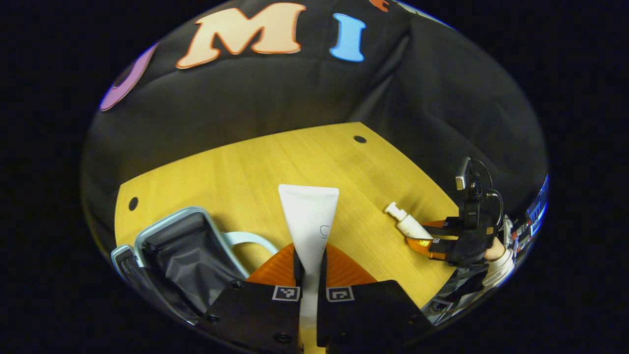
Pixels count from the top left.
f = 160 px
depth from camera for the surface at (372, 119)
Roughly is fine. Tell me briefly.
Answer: The camera is 781 mm from the surface at (372, 119).
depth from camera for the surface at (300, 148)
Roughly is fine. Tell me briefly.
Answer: The camera is 517 mm from the surface at (300, 148).
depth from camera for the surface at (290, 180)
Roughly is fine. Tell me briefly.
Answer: The camera is 408 mm from the surface at (290, 180).
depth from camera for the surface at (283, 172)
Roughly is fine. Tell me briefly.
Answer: The camera is 425 mm from the surface at (283, 172).
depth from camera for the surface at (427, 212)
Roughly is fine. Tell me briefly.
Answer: The camera is 395 mm from the surface at (427, 212).
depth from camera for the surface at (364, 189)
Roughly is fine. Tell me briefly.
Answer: The camera is 423 mm from the surface at (364, 189).
